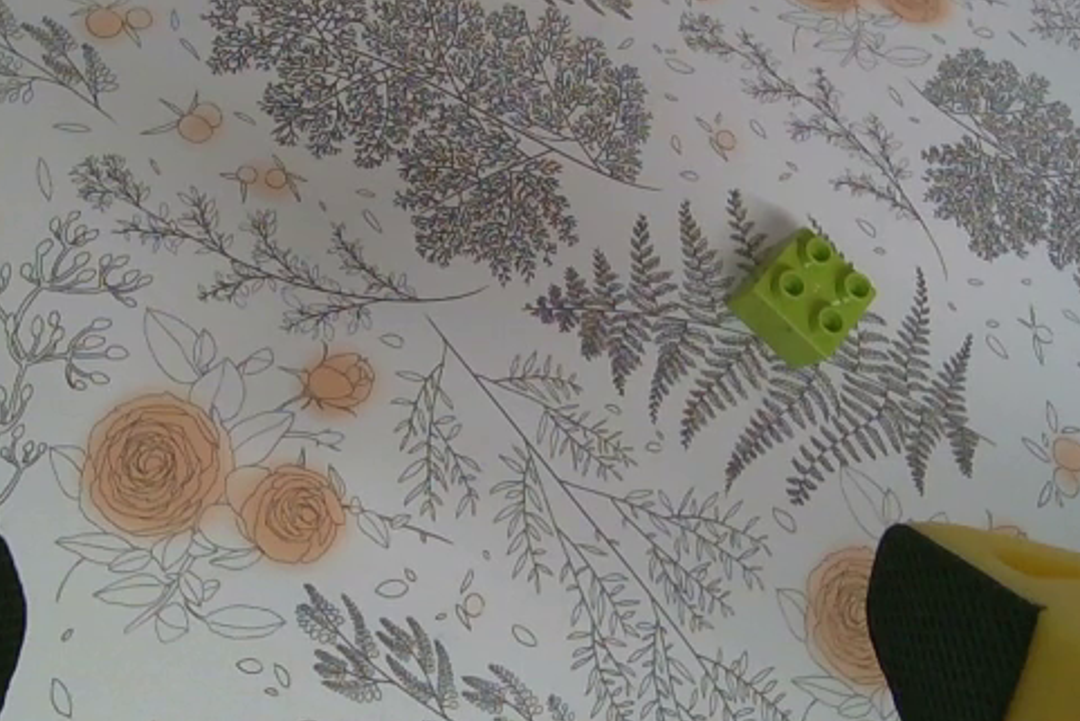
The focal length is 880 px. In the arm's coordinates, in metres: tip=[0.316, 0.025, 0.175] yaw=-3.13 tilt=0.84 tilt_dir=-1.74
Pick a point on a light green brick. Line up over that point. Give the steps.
Light green brick: at (802, 297)
Going straight down, the gripper lands at: (324, 582)
Gap right in the picture ≈ 0.144 m
Gap up in the picture ≈ 0.080 m
Picture right, in the arm's axes = (cos(yaw), sin(yaw)) = (cos(-3.13), sin(-3.13)) = (-1.000, -0.012)
Picture up, in the arm's axes = (-sin(yaw), cos(yaw)) = (0.012, -1.000)
Move = gap right × picture right + gap up × picture up = 0.144 × (-1.000, -0.012) + 0.080 × (0.012, -1.000) = (-0.143, -0.082) m
New position = tip + move = (0.316, 0.025) + (-0.143, -0.082) = (0.173, -0.057) m
Length of the move = √((-0.143)² + (-0.082)²) = 0.165 m
Lined up already (within 0.02 m)? 0.165 ≥ 0.02, so no
